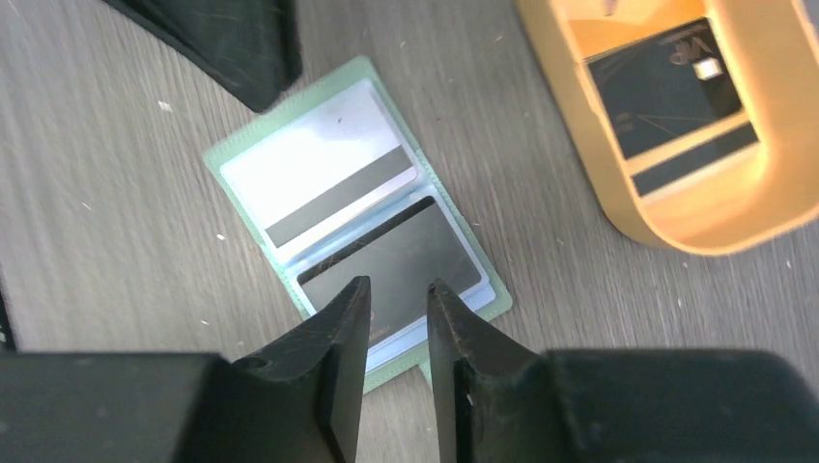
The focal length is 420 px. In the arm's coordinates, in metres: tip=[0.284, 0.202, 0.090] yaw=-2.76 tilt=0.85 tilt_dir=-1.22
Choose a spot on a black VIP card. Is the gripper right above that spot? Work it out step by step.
Black VIP card: pixel (663, 82)
Spot straight below the gripper: (392, 267)
Offset right in the image ~ 0.140 m
Offset up in the image ~ 0.097 m
Image right, in the arm's axes = (cos(yaw), sin(yaw)) = (cos(-2.76), sin(-2.76)) = (-0.928, -0.372)
Image up, in the arm's axes = (-sin(yaw), cos(yaw)) = (0.372, -0.928)
Move = offset right * image right + offset up * image up = 0.140 * (-0.928, -0.372) + 0.097 * (0.372, -0.928) = (-0.094, -0.142) m
New position = tip + move = (0.284, 0.202) + (-0.094, -0.142) = (0.190, 0.060) m
Length of the move = sqrt((-0.094)**2 + (-0.142)**2) = 0.170 m
Lined up (within 0.02 m)? 0.170 >= 0.02, so no
